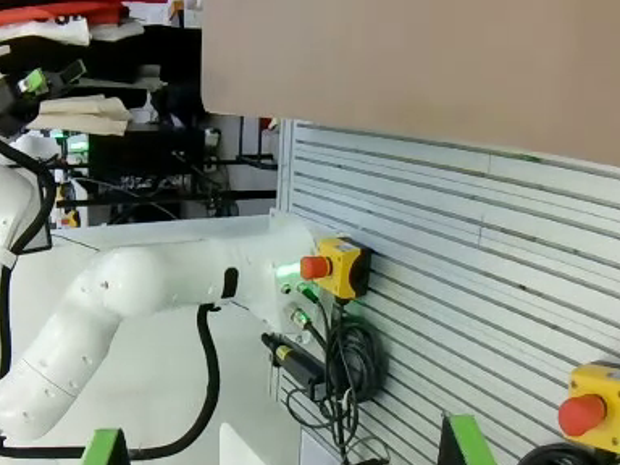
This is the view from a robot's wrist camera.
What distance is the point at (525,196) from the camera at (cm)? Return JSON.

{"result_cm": 66}

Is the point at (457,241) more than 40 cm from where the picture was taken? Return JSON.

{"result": true}

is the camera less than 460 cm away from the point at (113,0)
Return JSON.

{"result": true}

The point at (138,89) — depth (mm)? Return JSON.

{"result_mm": 2047}

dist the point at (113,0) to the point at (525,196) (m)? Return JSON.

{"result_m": 1.75}

